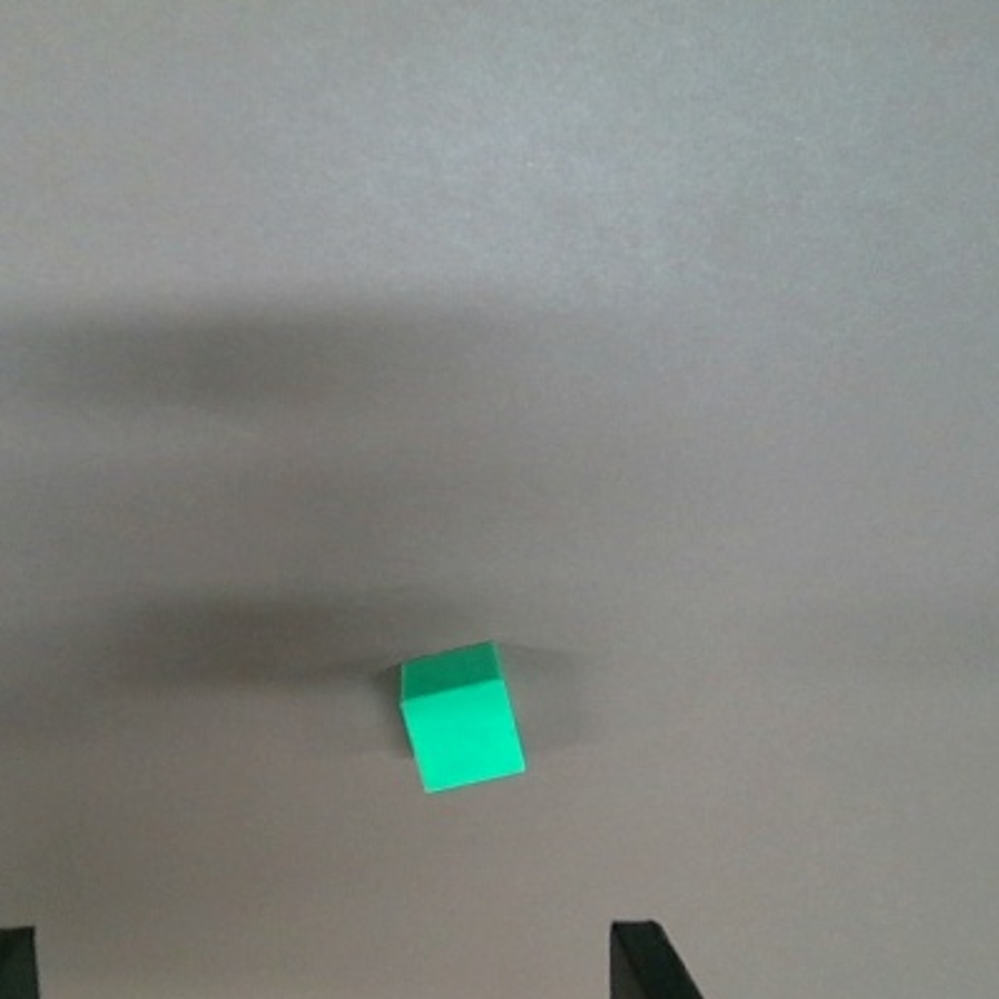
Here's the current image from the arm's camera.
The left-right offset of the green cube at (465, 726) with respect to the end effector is 38 mm to the right.
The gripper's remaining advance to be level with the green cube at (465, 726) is 165 mm.
